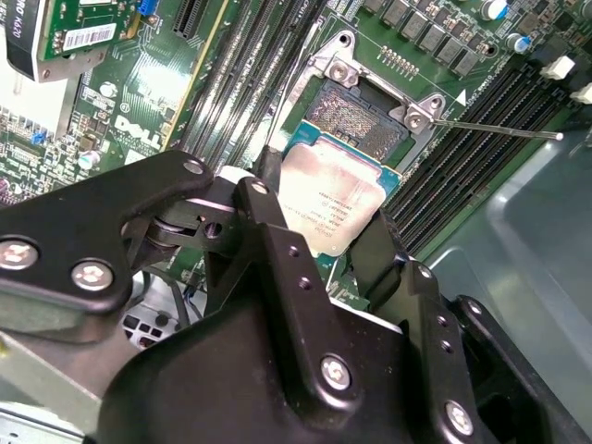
Query: Guess how far the surface at (92,394) is from the lens.
Result: Roughly 5.5 cm from the viewpoint.
Query: Please determine how far apart the surface at (184,133) and the surface at (416,158) are.
Result: Approximately 12.8 cm.
Query: What margin of depth does the surface at (416,158) have over the surface at (548,347)?
Result: About 5.8 cm.
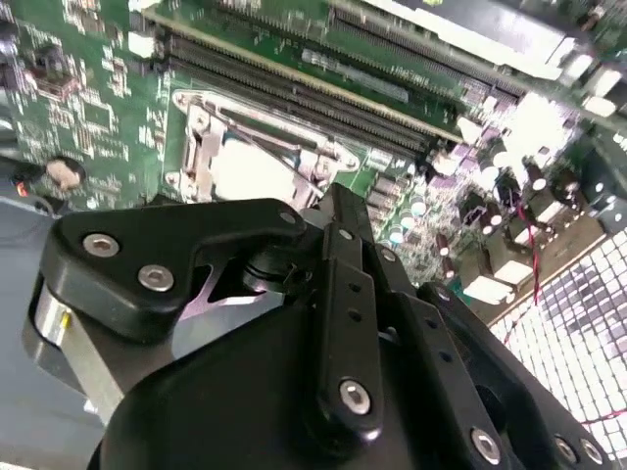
Query: Guess how far the surface at (133,323) is from the lens.
Result: Roughly 6.8 cm from the viewpoint.
Query: Please determine how far apart the surface at (373,84) and the surface at (206,387) are.
Result: Approximately 14.0 cm.
Query: What margin of depth does the surface at (373,84) have over the surface at (299,375)?
Result: About 9.1 cm.
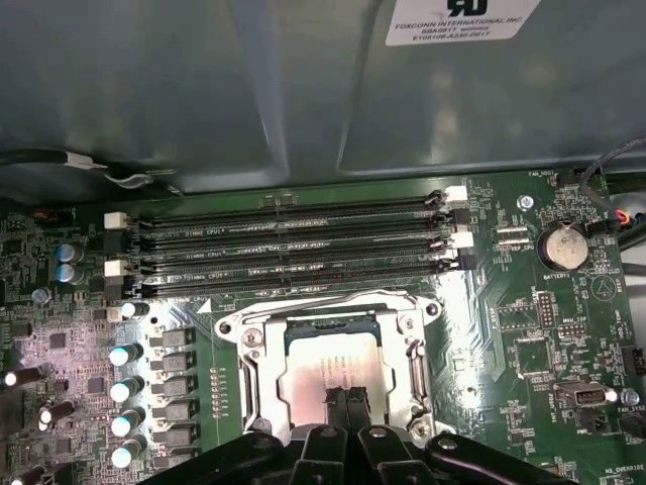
Query: Guess how far the surface at (577,366) is from the lens.
Result: Roughly 18.4 cm from the viewpoint.
Query: Please determine how far apart the surface at (426,368) and the surface at (577,366) are.
Result: Approximately 7.3 cm.
